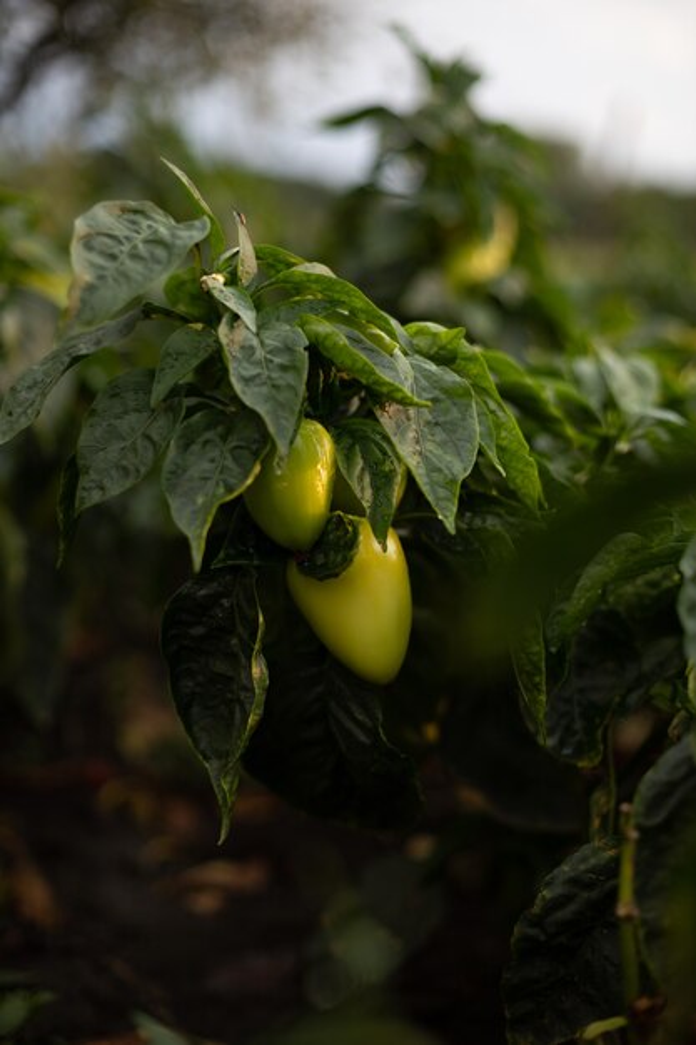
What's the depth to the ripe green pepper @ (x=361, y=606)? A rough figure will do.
~87 centimeters
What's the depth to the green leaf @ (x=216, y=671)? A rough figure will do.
~87 centimeters
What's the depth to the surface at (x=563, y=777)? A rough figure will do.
~113 centimeters
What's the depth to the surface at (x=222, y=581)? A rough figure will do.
~89 centimeters
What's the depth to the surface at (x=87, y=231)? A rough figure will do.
~82 centimeters
